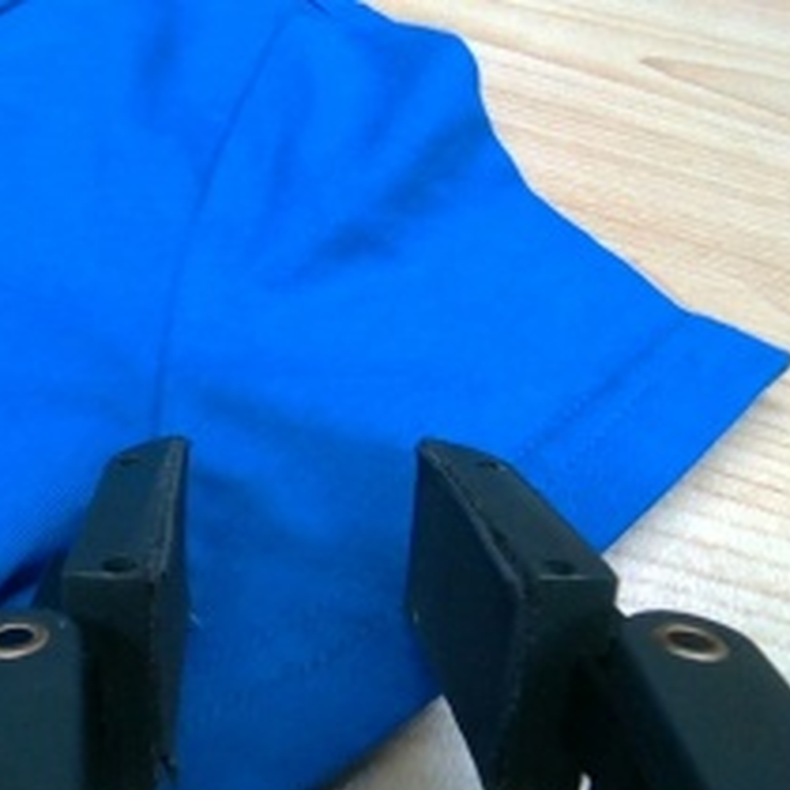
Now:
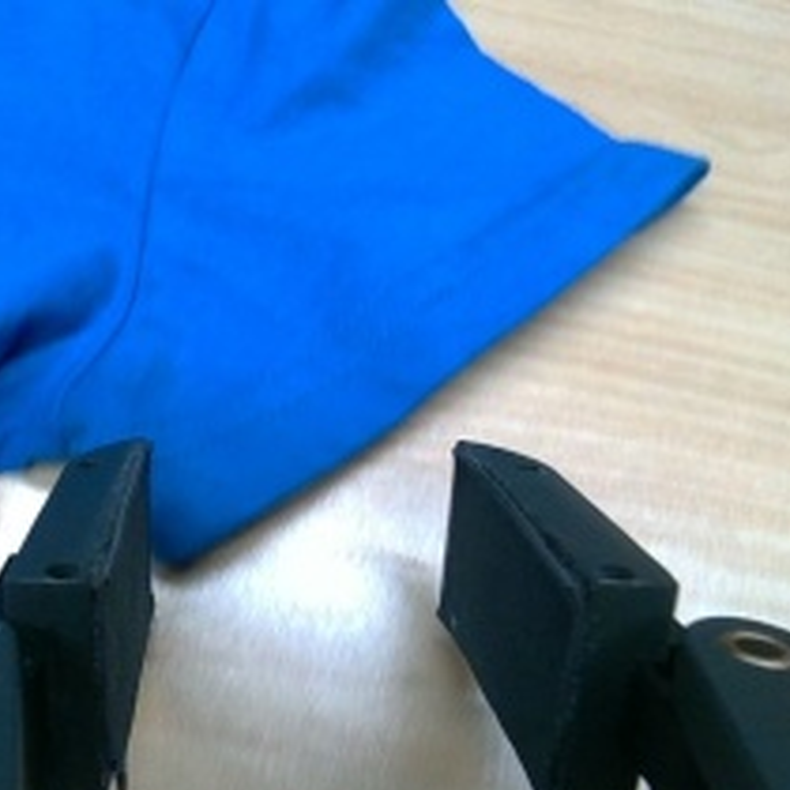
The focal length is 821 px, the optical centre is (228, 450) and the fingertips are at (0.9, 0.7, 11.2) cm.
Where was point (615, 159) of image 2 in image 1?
[686, 339]
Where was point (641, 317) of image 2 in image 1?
[716, 547]
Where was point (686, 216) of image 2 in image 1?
[763, 414]
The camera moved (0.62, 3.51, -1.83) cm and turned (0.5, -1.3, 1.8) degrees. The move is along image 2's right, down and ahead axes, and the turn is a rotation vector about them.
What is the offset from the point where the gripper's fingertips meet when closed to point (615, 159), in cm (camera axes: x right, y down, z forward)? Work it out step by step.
Same point in image 1: (686, 339)
Lens distortion: small
With the camera's turn undone = (686, 339) rotated by (-0.5, 1.3, -1.8) degrees = (706, 330)
Disparity in y = 330 − 159 = 171 px
Pixels from centre = 330 − 450 = -120 px
Depth = (focal length × move down − pixels from centre × move ahead) / disparity = (821 × 3.51 − (-120) × (-1.83)) / 171 = (2881.71 − 219.6) / 171 = 2662.11 / 171 = 15.6 cm
Right of the camera = (x − centre x) × depth / focal length = (615 − 228) × 15.6 / 821 = 7.4 cm
Down from the camera = (y − centre y) × depth / focal length = (159 − 450) × 15.6 / 821 = -5.5 cm
From the fingertips = (right, down, depth) − fingertips = (7.4, -5.5, 15.6) − (0.9, 0.7, 11.2) = (6.5, -6.2, 4.4) cm
If I closed now, would that point be between the fingertips? no
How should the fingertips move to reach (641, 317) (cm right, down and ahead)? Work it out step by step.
Same point in image 1: (716, 547)
Lens distortion: small
With the camera's turn undone = (716, 547) rotated by (-0.5, 1.3, -1.8) degrees = (745, 540)
Disparity in y = 540 − 317 = 223 px
Pixels from centre = 540 − 450 = 90 px
Depth = (focal length × move down − pixels from centre × move ahead) / disparity = (821 × 3.51 − 90 × (-1.83)) / 223 = (2881.71 − (-164.7)) / 223 = 3046.41 / 223 = 13.7 cm
Right of the camera = (x − centre x) × depth / focal length = (641 − 228) × 13.7 / 821 = 6.9 cm
Down from the camera = (y − centre y) × depth / focal length = (317 − 450) × 13.7 / 821 = -2.2 cm
From the fingertips = (right, down, depth) − fingertips = (6.9, -2.2, 13.7) − (0.9, 0.7, 11.2) = (6.0, -2.9, 2.5) cm
If I closed now, would that point be between the fingertips? no
